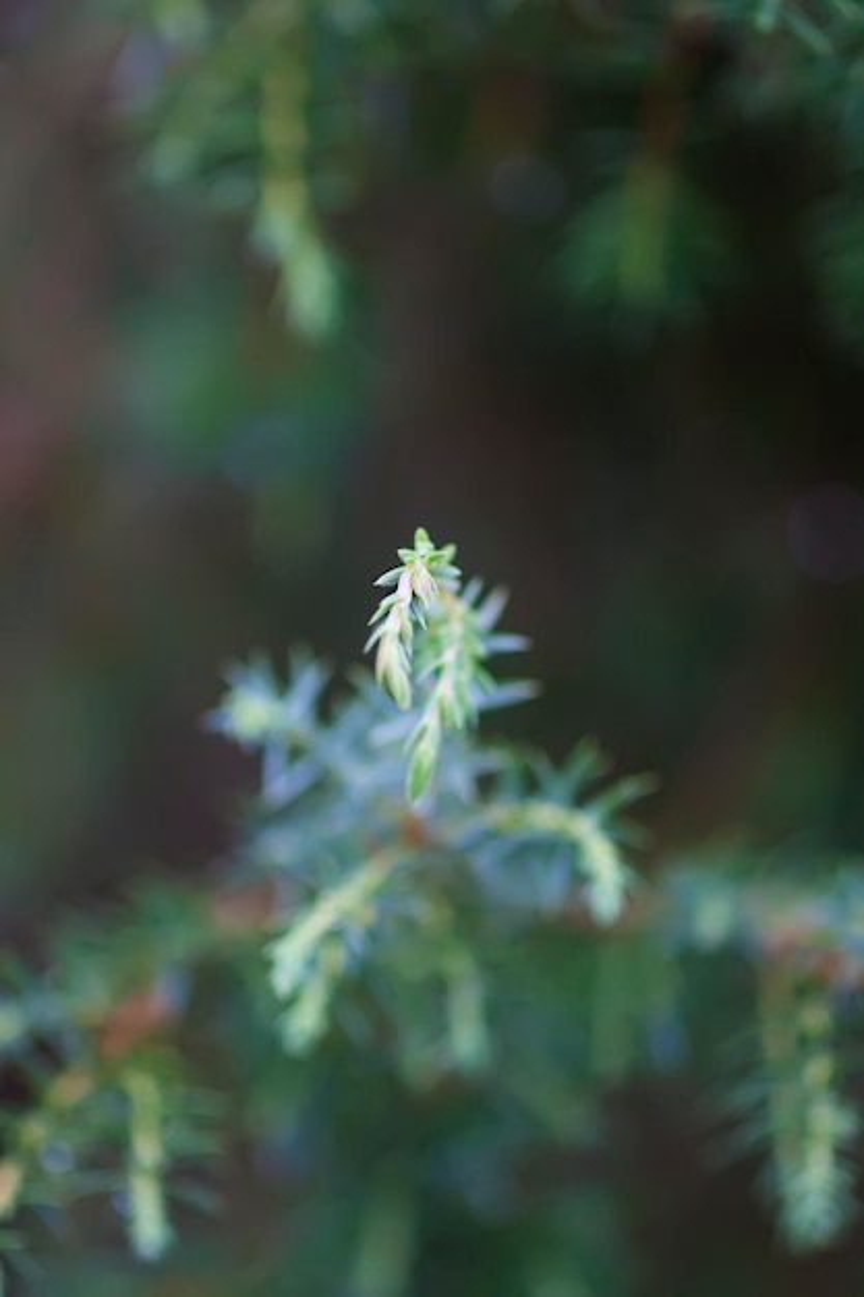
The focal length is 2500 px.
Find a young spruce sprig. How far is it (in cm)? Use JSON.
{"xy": [438, 651], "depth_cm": 38.5}
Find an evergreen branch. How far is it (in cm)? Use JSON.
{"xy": [146, 1167], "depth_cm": 44.0}
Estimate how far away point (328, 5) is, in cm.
52.1
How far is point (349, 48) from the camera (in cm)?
53.9
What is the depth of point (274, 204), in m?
0.53
